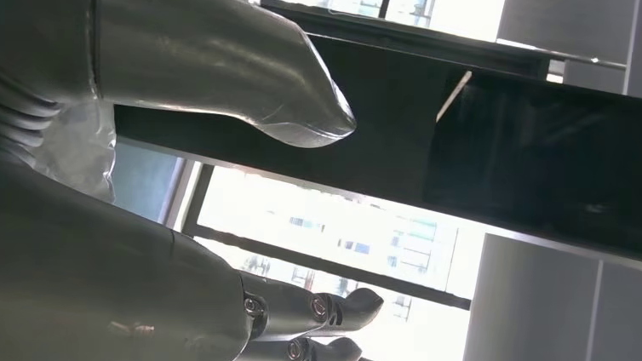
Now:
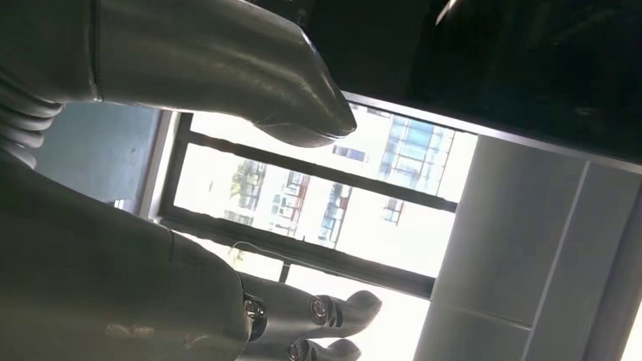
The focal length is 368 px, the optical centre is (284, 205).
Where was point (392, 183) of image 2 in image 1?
[399, 278]
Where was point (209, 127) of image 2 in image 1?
[214, 220]
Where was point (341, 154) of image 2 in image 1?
[346, 247]
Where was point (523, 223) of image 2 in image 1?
[542, 321]
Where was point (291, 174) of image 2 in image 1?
[296, 269]
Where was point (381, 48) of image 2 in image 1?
[391, 146]
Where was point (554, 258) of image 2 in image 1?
out of view
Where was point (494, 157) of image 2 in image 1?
[502, 252]
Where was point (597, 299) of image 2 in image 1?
out of view
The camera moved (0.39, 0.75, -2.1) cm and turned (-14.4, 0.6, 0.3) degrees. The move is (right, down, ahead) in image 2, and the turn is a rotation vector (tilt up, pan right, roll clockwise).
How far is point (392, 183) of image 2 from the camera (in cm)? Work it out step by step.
In image 1: (399, 278)
Lens distortion: small
Corrected for the turn = (399, 278) rotated by (14.4, -0.6, -0.3) degrees = (393, 184)
Disparity in x = 393 - 392 = 1 px, too small to triangulate
Depth ≈ 242.3 cm
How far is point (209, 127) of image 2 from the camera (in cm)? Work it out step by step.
In image 1: (214, 220)
Lens distortion: small
Corrected for the turn = (214, 220) rotated by (14.4, -0.6, -0.3) degrees = (208, 127)
Disparity in x = 208 - 209 = -1 px, too small to triangulate
Depth ≈ 249.6 cm
